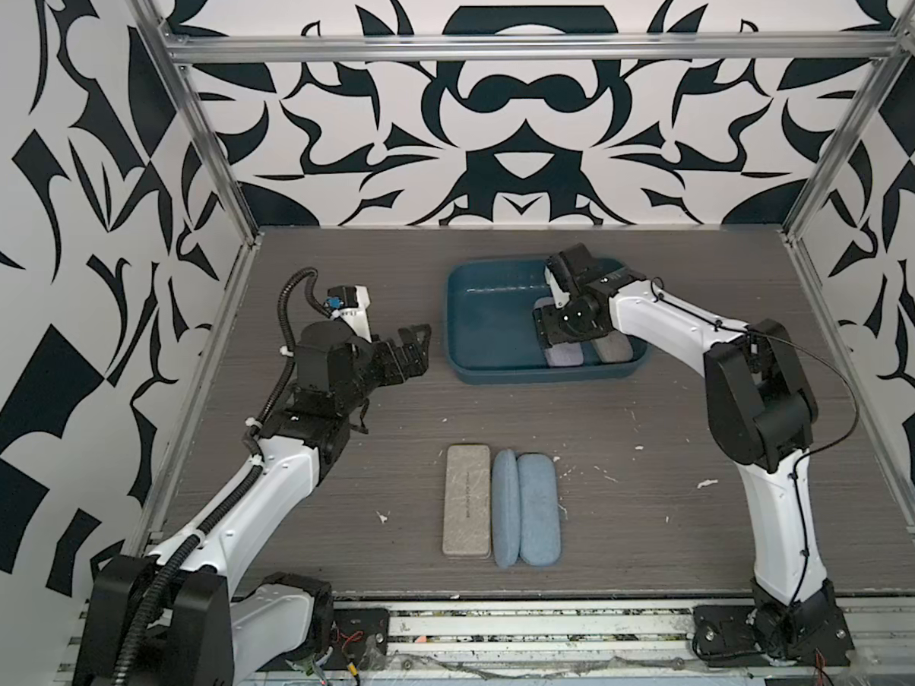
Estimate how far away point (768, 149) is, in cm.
113.1
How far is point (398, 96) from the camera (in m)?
1.038
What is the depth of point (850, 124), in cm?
105.4
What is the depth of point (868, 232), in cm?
104.6
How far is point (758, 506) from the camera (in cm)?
62.9
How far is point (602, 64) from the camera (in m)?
1.002
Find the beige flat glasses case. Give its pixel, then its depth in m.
(466, 501), 0.839 m
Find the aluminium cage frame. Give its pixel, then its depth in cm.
(633, 41), 97.3 cm
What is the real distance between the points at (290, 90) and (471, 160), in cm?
35.2
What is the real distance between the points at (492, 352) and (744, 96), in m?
0.650
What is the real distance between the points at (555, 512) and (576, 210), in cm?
64.7
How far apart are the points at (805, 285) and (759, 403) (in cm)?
73.3
